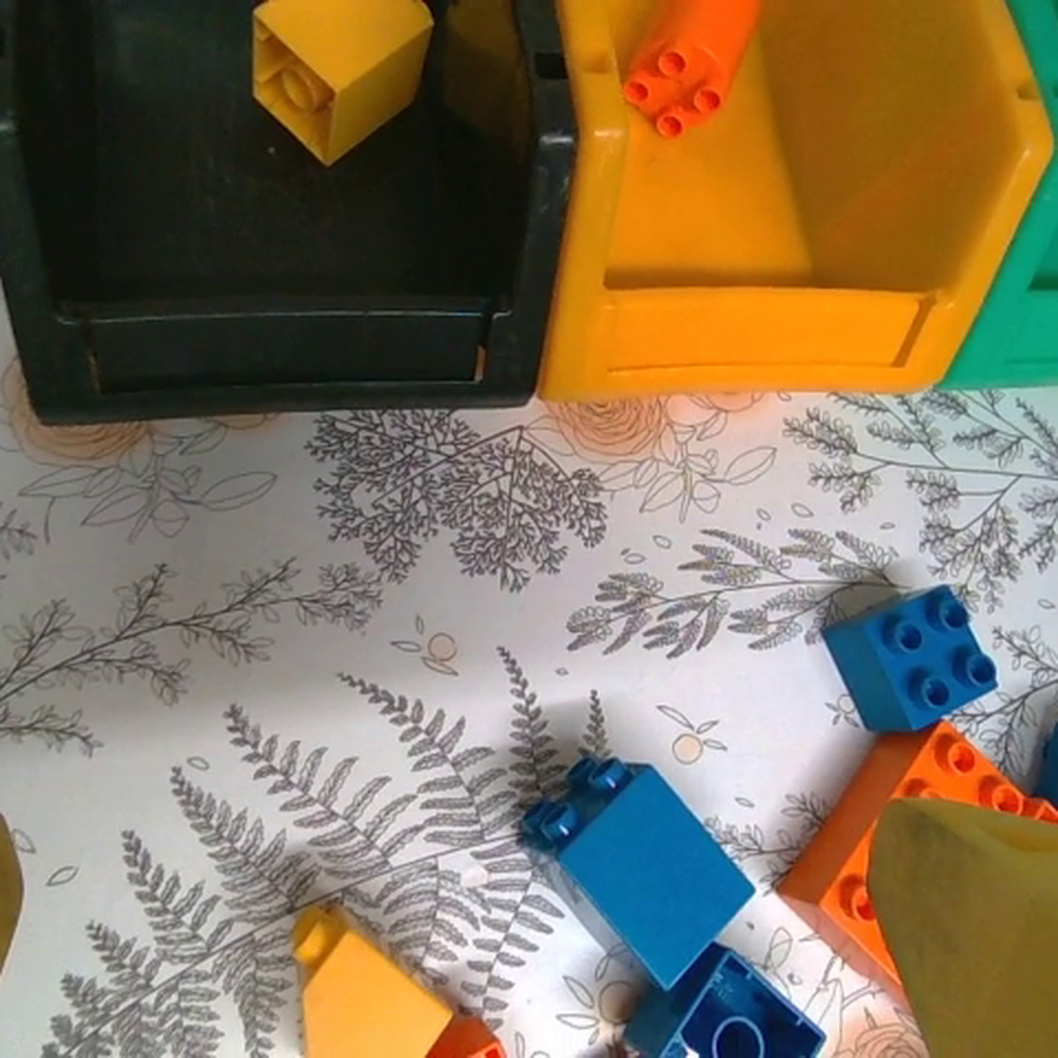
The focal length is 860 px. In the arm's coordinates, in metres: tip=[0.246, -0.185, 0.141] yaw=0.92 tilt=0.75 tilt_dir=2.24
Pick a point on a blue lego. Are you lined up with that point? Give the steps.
Blue lego: pixel (642, 860)
Going straight down, the gripper lands at: (329, 803)
Offset right in the image ≈ 0.067 m
Offset up in the image ≈ -0.013 m
Image right, in the arm's axes = (cos(yaw), sin(yaw)) = (cos(0.92), sin(0.92)) = (0.606, 0.796)
Image up, in the arm's axes = (-sin(yaw), cos(yaw)) = (-0.796, 0.606)
Move = offset right × image right + offset up × image up = 0.067 × (0.606, 0.796) + (-0.013) × (-0.796, 0.606) = (0.051, 0.045) m
Goal = tip + move = (0.246, -0.185) + (0.051, 0.045) = (0.297, -0.140) m
Distance to move = √(0.051² + 0.045²) = 0.068 m
Lined up (within 0.02 m)? 0.068 ≥ 0.02, so no
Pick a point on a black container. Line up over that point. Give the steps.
Black container: pixel (263, 353)
Going straight down, the gripper lands at: (329, 803)
Offset right in the image ≈ -0.021 m
Offset up in the image ≈ 0.101 m
Image right, in the arm's axes = (cos(yaw), sin(yaw)) = (cos(0.92), sin(0.92)) = (0.606, 0.796)
Image up, in the arm's axes = (-sin(yaw), cos(yaw)) = (-0.796, 0.606)
Move = offset right × image right + offset up × image up = -0.021 × (0.606, 0.796) + 0.101 × (-0.796, 0.606) = (-0.093, 0.044) m
Goal = tip + move = (0.246, -0.185) + (-0.093, 0.044) = (0.153, -0.141) m
Distance to move = √((-0.093)² + 0.044²) = 0.103 m
Already lined up (within 0.02 m)? 0.103 ≥ 0.02, so no
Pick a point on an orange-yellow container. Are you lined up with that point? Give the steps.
Orange-yellow container: pixel (752, 333)
Going straight down, the gripper lands at: (329, 803)
Offset right in the image ≈ 0.103 m
Offset up in the image ≈ 0.115 m
Image right, in the arm's axes = (cos(yaw), sin(yaw)) = (cos(0.92), sin(0.92)) = (0.606, 0.796)
Image up, in the arm's axes = (-sin(yaw), cos(yaw)) = (-0.796, 0.606)
Move = offset right × image right + offset up × image up = 0.103 × (0.606, 0.796) + 0.115 × (-0.796, 0.606) = (-0.029, 0.152) m
Goal = tip + move = (0.246, -0.185) + (-0.029, 0.152) = (0.217, -0.033) m
Distance to move = √((-0.029)² + 0.152²) = 0.155 m
Lined up (within 0.02 m)? 0.155 ≥ 0.02, so no
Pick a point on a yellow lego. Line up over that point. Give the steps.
Yellow lego: pixel (342, 65)
Going straight down, the gripper lands at: (329, 803)
Offset right in the image ≈ -0.004 m
Offset up in the image ≈ 0.187 m
Image right, in the arm's axes = (cos(yaw), sin(yaw)) = (cos(0.92), sin(0.92)) = (0.606, 0.796)
Image up, in the arm's axes = (-sin(yaw), cos(yaw)) = (-0.796, 0.606)
Move = offset right × image right + offset up × image up = -0.004 × (0.606, 0.796) + 0.187 × (-0.796, 0.606) = (-0.151, 0.110) m
Goal = tip + move = (0.246, -0.185) + (-0.151, 0.110) = (0.095, -0.075) m
Distance to move = √((-0.151)² + 0.110²) = 0.187 m
Already lined up (within 0.02 m)? 0.187 ≥ 0.02, so no
